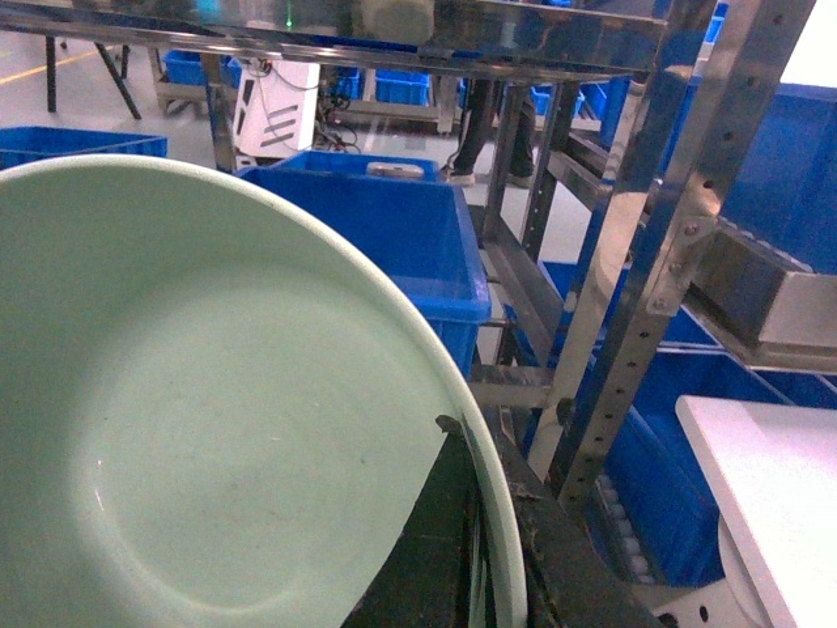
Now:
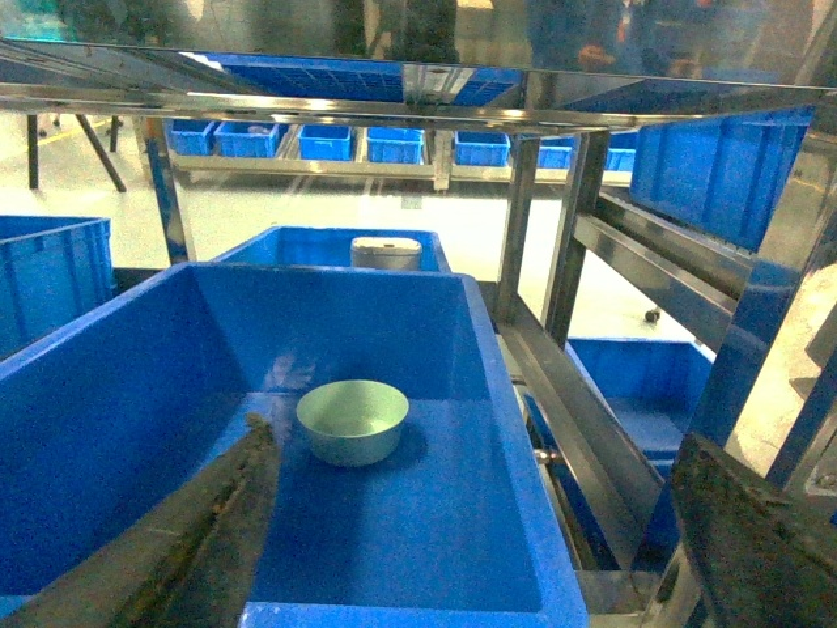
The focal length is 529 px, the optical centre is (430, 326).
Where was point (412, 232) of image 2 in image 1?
[416, 160]
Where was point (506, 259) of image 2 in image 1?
[493, 190]
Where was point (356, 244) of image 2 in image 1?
[371, 166]
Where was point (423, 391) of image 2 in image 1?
[420, 273]
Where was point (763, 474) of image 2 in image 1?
[613, 285]
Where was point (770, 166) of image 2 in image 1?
hidden
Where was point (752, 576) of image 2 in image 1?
on the gripper
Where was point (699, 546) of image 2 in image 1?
on the gripper
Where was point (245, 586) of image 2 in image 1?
on the gripper
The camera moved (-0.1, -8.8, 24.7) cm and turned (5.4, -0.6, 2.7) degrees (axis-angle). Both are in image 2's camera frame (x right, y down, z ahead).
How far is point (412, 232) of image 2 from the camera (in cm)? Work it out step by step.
Match in image 1: (416, 160)
Lens distortion: small
Corrected for the turn = (416, 160) rotated by (-5.4, 0.6, -2.7) degrees = (415, 214)
Disparity in y = 214 - 232 = -18 px
Pixels from centre = 214 - 326 = -112 px
Depth = (focal length × move down - pixels from centre × move ahead) / disparity = (529 × (-8.8) - (-112) × 24.7) / (-18) = (-4655.2 - (-2766.4)) / (-18) = -1888.8 / (-18) = 104.9 cm
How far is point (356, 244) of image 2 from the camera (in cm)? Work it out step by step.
Match in image 1: (371, 166)
Lens distortion: small
Corrected for the turn = (371, 166) rotated by (-5.4, 0.6, -2.7) degrees = (372, 222)
Disparity in y = 222 - 244 = -22 px
Pixels from centre = 222 - 326 = -104 px
Depth = (focal length × move down - pixels from centre × move ahead) / disparity = (529 × (-8.8) - (-104) × 24.7) / (-22) = (-4655.2 - (-2568.8)) / (-22) = -2086.4 / (-22) = 94.8 cm
